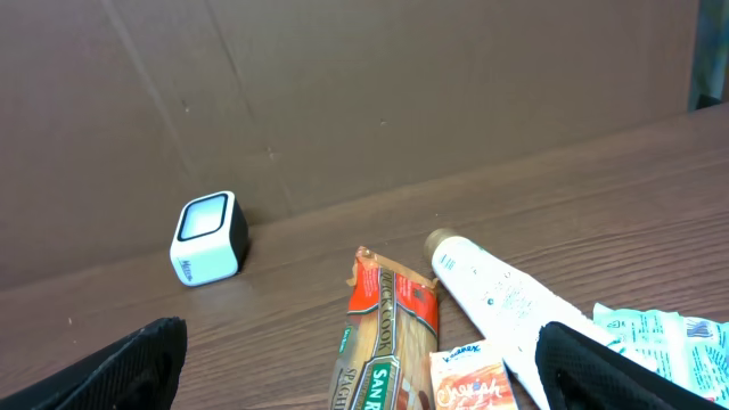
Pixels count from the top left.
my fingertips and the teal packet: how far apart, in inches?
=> 10.3
